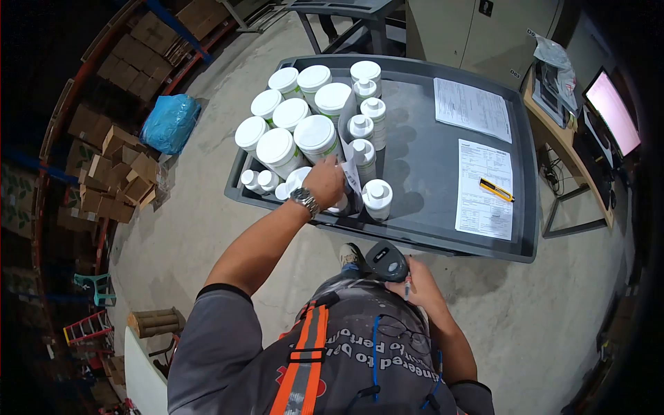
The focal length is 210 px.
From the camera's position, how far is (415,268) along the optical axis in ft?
1.20

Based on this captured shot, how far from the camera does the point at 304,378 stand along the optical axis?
0.18 meters

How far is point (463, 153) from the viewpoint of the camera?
55.0 centimetres

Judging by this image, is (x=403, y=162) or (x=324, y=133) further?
(x=403, y=162)

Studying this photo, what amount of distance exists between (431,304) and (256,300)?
1357 mm

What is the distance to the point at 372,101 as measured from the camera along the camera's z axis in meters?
0.44

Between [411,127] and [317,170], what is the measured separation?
1.290ft

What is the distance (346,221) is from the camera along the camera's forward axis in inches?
21.36

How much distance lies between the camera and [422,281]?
1.138 feet

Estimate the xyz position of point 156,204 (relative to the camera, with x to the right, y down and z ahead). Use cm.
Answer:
(-195.7, -8.9, 190.6)

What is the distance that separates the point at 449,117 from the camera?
570 millimetres

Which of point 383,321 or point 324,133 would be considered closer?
point 383,321

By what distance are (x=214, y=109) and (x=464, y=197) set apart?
8.378ft

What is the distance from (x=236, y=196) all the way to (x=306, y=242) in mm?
843

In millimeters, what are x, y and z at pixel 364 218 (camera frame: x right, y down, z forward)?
(114, 17, 592)

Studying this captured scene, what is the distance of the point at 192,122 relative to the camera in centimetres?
199.3

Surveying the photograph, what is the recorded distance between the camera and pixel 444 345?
0.28 m

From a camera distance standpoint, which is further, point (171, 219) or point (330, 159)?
point (171, 219)

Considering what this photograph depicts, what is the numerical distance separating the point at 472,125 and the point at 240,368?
82.9 centimetres

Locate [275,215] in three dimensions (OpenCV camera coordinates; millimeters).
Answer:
(-84, 6, 358)

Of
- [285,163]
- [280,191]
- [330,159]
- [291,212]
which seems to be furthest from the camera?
[280,191]

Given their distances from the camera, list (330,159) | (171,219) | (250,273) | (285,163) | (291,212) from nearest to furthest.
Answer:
(250,273)
(291,212)
(330,159)
(285,163)
(171,219)

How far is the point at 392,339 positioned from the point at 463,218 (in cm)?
42.4
